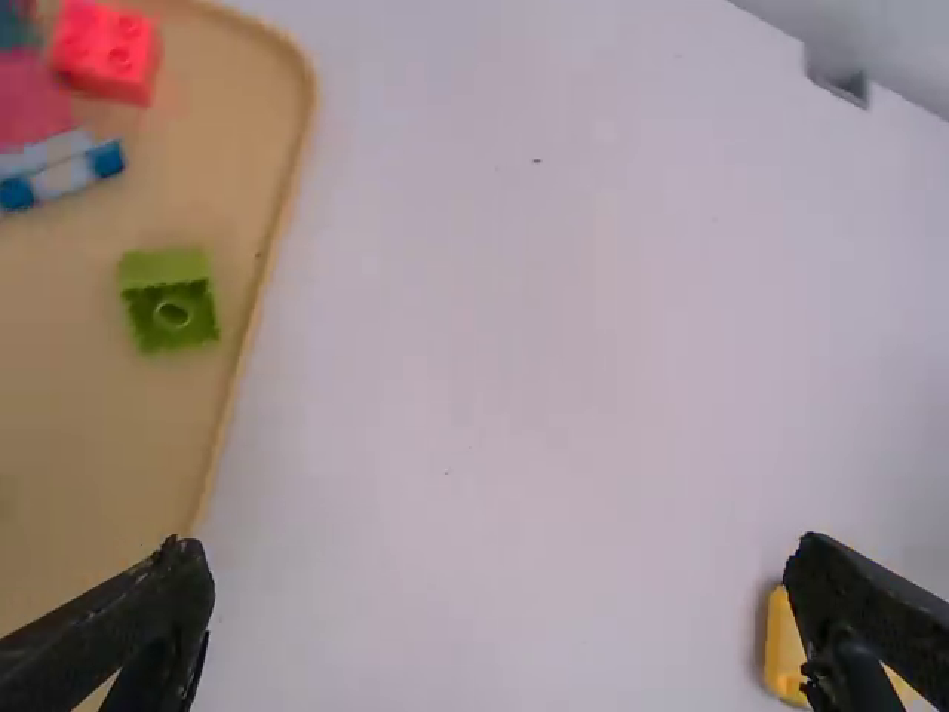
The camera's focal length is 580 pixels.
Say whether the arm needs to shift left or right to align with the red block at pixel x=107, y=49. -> left
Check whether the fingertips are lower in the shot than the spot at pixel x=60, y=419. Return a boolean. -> true
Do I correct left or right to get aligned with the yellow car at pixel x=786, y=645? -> right
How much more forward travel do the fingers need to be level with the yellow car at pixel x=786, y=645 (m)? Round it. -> 0.14 m
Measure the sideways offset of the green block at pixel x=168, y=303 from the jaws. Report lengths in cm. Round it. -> 12 cm to the left
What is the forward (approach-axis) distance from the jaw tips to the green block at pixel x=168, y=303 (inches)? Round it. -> 5 in
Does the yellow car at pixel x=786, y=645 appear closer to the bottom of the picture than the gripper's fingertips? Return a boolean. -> true
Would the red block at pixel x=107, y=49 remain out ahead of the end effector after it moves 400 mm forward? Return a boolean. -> false
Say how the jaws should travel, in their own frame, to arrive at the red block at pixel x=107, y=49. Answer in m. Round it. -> 0.16 m to the left, 0.08 m up, 0.20 m forward
